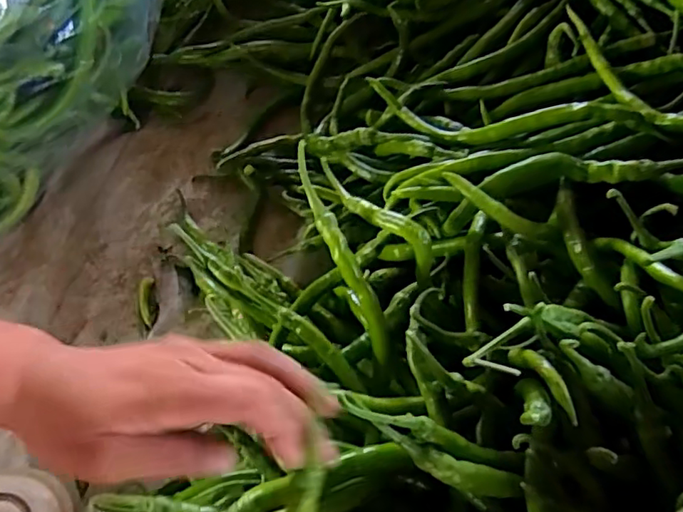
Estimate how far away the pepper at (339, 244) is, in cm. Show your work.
Opposite edges: (298, 164), (388, 360)
True span ≈ 15.3 cm
Span in pixels = √((388 - 298)² + (360 - 164)²) = 216 px
Focal length ≈ 570 px
Depth = focal length × true span / span in pixels = 570 × 15.3 / 216 = 40.4 cm
